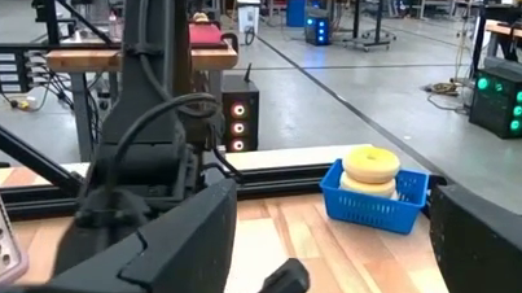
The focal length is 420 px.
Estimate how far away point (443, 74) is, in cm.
512.1
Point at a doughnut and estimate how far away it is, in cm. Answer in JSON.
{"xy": [369, 162], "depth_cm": 62.5}
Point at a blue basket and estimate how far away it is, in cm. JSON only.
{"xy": [390, 214], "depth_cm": 60.9}
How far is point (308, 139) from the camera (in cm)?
312.3
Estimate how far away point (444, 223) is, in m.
0.095
